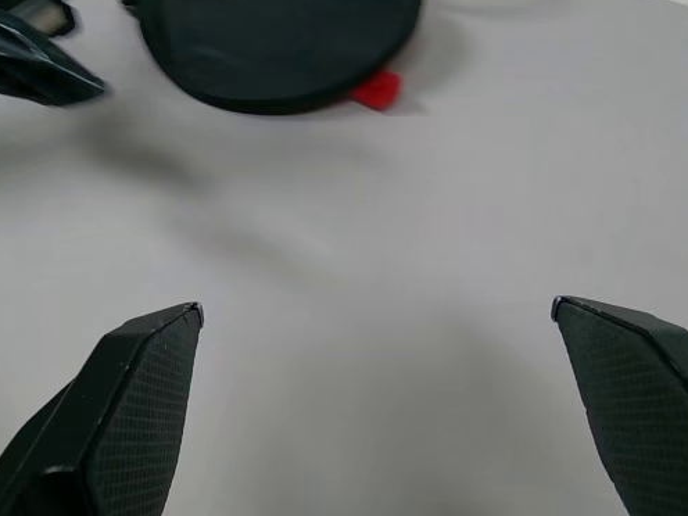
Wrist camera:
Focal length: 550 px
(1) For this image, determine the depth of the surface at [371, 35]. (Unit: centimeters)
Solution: around 33.0 cm
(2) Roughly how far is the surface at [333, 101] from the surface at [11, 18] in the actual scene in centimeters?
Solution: around 19.0 cm
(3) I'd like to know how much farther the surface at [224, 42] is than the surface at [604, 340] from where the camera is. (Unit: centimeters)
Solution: around 25.8 cm
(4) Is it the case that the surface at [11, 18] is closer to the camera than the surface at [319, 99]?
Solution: yes
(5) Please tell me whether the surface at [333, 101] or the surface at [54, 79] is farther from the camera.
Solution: the surface at [333, 101]
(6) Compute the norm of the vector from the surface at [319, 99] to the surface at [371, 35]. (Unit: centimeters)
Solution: around 5.5 cm
